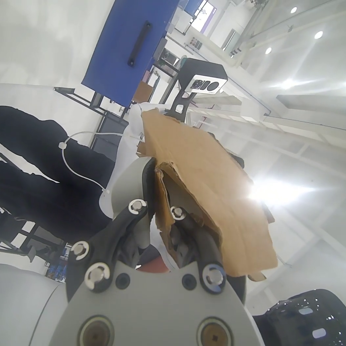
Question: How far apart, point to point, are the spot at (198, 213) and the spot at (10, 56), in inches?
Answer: Roughly 11.7 in in a straight line.

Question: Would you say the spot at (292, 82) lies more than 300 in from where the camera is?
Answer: no

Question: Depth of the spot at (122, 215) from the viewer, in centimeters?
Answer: Approximately 8.7 cm.

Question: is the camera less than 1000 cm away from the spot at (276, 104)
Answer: yes

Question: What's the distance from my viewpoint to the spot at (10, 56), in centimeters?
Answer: It's roughly 16.6 cm from the lens.

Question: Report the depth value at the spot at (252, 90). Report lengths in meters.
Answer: The spot at (252, 90) sits about 5.484 m away.

